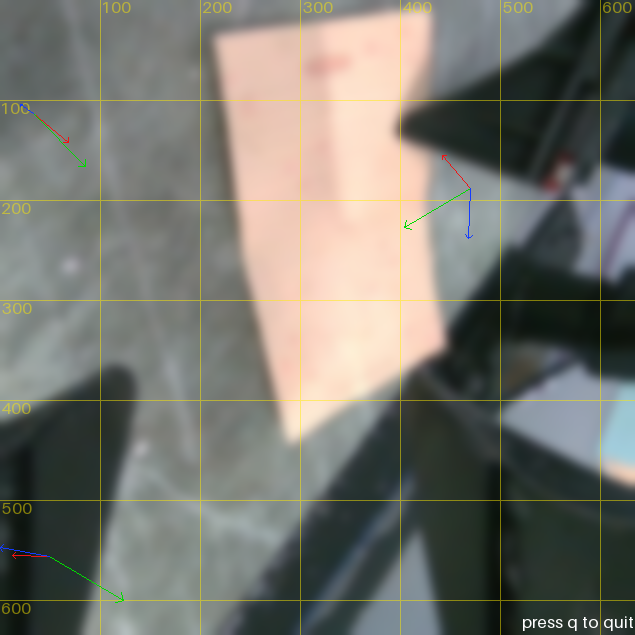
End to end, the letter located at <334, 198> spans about 9in.
